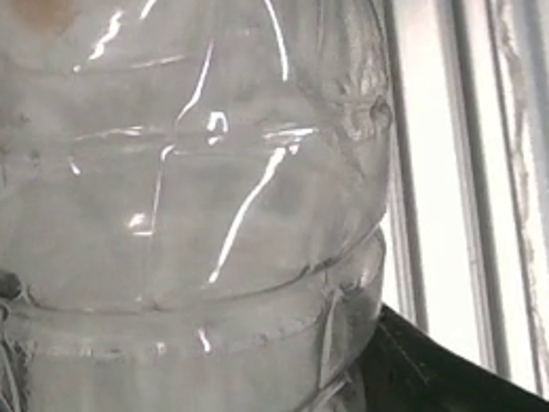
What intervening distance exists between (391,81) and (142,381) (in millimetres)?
285

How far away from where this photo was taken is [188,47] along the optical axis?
3.58 inches

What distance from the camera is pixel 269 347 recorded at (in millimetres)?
100

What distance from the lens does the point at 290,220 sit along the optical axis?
9.7 cm

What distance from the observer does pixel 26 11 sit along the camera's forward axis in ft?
0.295

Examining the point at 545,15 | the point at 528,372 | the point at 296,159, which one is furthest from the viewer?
the point at 545,15

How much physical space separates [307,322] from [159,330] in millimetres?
19

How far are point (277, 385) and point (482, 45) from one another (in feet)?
0.961

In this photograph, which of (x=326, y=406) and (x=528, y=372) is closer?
(x=326, y=406)

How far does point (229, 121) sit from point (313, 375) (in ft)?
0.116

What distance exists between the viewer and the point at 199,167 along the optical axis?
0.301 ft

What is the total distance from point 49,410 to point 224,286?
0.087 feet

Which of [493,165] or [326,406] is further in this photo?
[493,165]

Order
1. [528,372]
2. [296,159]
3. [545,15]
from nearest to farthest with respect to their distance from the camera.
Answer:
[296,159]
[528,372]
[545,15]

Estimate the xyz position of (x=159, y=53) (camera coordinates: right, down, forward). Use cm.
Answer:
(-1.3, -1.7, 9.0)

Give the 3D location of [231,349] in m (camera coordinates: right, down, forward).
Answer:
(-0.005, 0.017, 0.097)

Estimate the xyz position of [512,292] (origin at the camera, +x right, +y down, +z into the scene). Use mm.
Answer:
(94, 35, 348)

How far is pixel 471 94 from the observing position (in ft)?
1.192

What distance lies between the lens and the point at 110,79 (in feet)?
0.293

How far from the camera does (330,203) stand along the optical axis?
0.328ft

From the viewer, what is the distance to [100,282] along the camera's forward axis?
0.304 ft

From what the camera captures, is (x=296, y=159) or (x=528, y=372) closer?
(x=296, y=159)

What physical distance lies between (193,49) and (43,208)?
0.97 inches
